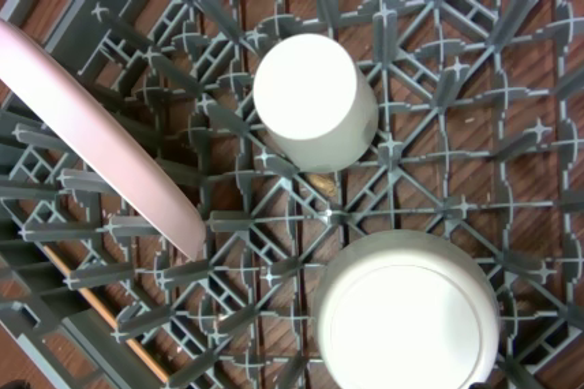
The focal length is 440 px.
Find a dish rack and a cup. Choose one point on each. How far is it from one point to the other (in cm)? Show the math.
Dish rack: at (546, 189), depth ≈ 30.7 cm
Cup: at (407, 307), depth ≈ 24.7 cm
Difference in the image plane ≈ 14.1 cm
Depth difference = 30.7 - 24.7 = 6.0 cm
Total distance = √(difference in the image plane² + depth difference²) = √(14.1² + 6.0²) = 15.3 cm
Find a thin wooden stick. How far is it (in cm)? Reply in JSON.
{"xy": [55, 258], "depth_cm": 40.8}
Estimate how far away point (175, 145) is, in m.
0.383
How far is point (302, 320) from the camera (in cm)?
35.0
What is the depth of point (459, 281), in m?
0.239
